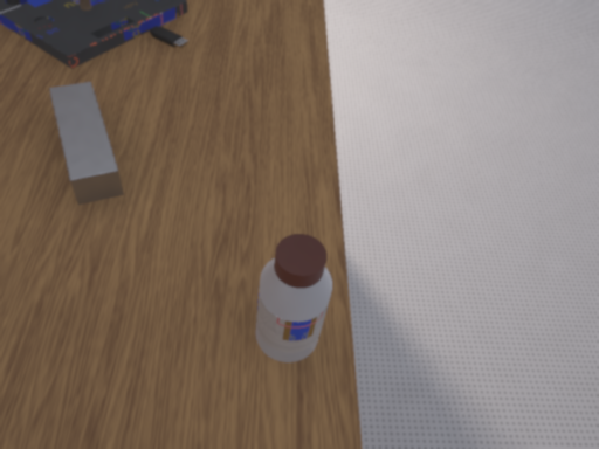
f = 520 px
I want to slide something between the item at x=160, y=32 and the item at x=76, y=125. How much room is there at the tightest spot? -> 0.125 m
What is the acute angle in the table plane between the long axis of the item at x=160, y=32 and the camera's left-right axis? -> 33 deg
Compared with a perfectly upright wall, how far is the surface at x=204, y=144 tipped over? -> 90 deg
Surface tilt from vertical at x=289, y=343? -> 0 deg
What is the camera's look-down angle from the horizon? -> 50 deg
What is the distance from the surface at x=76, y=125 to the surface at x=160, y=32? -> 0.196 m
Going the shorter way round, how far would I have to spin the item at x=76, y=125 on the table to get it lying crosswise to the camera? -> 66 deg
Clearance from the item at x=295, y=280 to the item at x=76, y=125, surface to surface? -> 0.162 m
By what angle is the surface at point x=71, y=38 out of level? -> 0 deg
